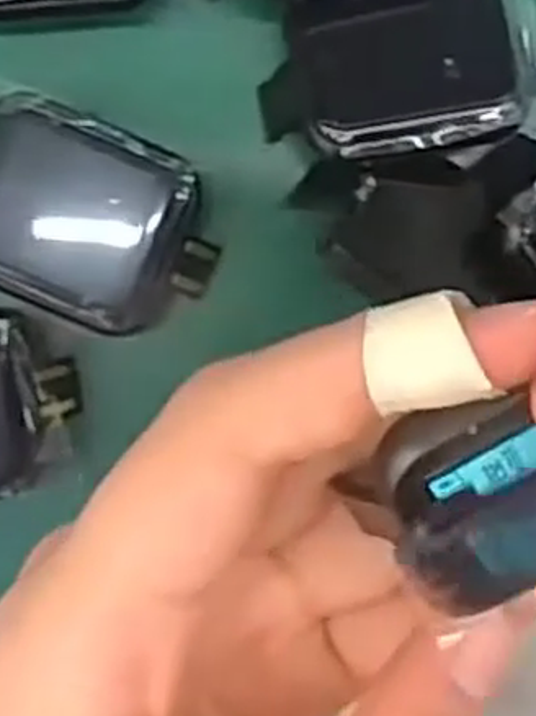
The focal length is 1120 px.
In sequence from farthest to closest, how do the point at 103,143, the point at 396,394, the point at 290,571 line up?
the point at 103,143 → the point at 290,571 → the point at 396,394

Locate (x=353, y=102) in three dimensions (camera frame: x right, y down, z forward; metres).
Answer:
(0.016, -0.046, 0.201)

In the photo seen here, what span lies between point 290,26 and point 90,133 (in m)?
0.044

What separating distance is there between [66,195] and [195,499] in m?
0.090

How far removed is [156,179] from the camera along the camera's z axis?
21.0cm

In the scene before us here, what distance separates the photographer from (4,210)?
8.19 inches

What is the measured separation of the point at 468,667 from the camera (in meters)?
0.157

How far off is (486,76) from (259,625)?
0.107 m

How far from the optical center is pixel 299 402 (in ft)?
0.450

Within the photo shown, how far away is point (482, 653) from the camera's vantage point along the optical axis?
0.158m

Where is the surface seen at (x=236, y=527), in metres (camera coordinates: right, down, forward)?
(-0.004, 0.021, 0.142)

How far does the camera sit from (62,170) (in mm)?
208

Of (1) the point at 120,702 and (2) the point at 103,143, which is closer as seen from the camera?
(1) the point at 120,702

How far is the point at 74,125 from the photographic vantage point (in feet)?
0.687

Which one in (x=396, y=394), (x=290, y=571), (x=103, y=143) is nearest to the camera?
(x=396, y=394)

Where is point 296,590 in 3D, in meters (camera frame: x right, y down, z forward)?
(0.004, 0.035, 0.169)

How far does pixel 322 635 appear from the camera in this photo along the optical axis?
175 millimetres

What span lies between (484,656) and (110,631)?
2.17 inches

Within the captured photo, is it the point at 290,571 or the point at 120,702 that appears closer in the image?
the point at 120,702

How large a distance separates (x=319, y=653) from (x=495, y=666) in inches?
1.13

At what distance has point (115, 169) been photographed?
0.209m
